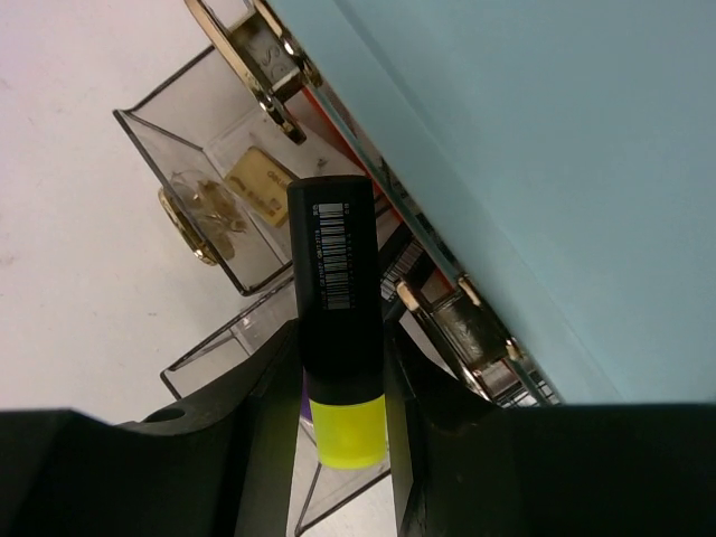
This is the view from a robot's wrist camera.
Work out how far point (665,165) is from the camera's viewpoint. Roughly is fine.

66 mm

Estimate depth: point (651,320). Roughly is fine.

66 mm

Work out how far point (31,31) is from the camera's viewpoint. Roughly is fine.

223 mm

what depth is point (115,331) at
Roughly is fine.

230 mm

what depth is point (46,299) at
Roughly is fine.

232 mm

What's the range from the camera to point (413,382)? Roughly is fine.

90 mm

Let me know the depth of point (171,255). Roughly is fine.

225 mm

